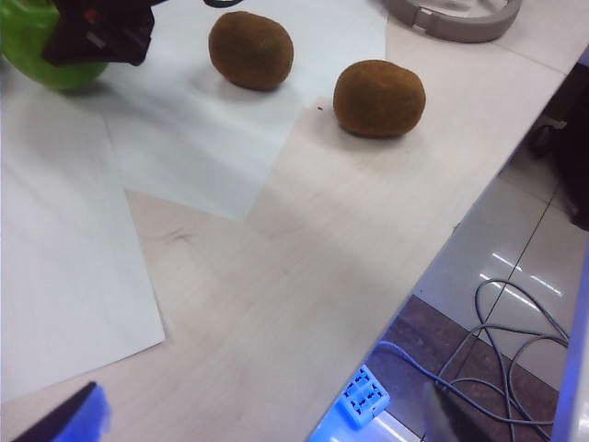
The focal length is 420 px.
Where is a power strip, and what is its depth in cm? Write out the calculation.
Position in the image: (364, 398)
Endpoints: (344, 410), (379, 383)
Span in the image = √((379 − 344)² + (410 − 383)²) = 44 px
Real span ≈ 10.2 cm
Distance = focal length × real span ÷ span in the image = 420 × 10.2 ÷ 44 = 97.4 cm
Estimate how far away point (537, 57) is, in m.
0.45
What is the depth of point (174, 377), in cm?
21.4
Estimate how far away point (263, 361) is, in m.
0.22
